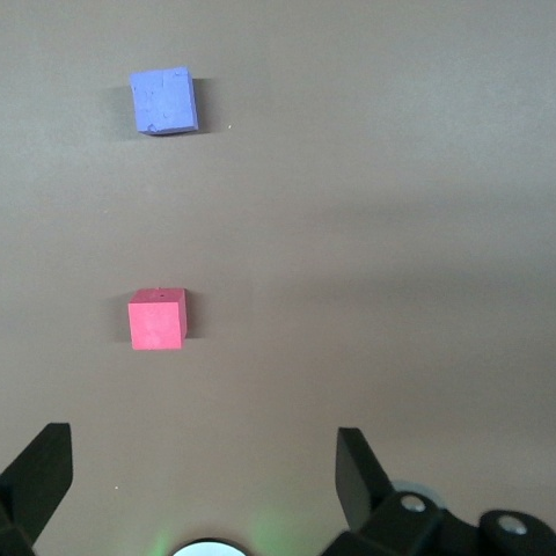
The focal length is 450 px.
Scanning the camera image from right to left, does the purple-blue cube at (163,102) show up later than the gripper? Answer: yes
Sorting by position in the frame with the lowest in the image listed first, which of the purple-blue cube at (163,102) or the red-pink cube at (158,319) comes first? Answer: the red-pink cube
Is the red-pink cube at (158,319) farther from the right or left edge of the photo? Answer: right
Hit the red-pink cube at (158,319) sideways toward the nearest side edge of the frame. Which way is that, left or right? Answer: left
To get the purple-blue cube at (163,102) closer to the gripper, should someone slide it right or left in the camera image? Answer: right
